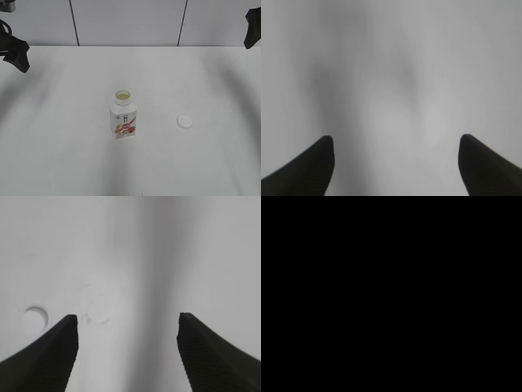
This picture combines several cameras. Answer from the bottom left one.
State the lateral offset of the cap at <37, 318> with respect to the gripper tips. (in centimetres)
Left by 14.2 centimetres

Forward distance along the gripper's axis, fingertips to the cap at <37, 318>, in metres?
0.171 metres

